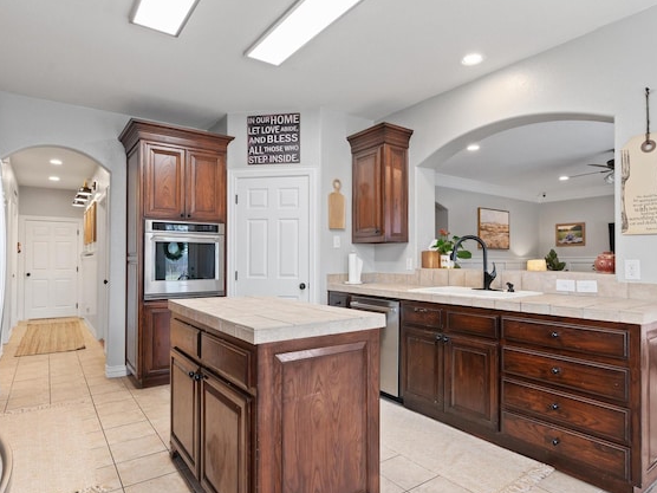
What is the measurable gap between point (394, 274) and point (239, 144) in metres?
2.06

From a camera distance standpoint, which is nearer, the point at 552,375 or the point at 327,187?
the point at 552,375

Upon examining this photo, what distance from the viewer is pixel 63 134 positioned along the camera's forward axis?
3.96 m

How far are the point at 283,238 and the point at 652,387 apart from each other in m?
3.08

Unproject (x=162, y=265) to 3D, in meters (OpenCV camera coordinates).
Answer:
(-1.52, 0.18, 3.77)

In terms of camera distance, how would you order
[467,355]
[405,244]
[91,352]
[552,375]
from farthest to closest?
[91,352] → [405,244] → [467,355] → [552,375]

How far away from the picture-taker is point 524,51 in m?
2.98

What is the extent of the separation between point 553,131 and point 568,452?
13.3 feet

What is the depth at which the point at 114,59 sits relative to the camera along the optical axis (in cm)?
316

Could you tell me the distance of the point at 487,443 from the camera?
252 centimetres

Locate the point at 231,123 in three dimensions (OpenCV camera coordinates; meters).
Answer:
(-1.01, -1.26, 4.31)

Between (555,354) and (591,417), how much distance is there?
0.34m

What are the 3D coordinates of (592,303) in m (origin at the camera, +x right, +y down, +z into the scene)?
(1.46, 0.31, 2.27)

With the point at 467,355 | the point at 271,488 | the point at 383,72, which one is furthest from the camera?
the point at 383,72

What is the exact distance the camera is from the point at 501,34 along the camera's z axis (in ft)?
9.11

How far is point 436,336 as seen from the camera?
2829 mm

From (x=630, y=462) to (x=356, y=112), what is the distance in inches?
140

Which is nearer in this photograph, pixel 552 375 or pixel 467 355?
pixel 552 375

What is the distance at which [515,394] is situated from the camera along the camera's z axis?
2.37m

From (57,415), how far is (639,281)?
4012 millimetres

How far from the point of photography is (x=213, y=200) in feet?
13.3

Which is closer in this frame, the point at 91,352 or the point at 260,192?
the point at 260,192

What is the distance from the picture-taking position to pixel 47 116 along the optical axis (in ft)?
12.8
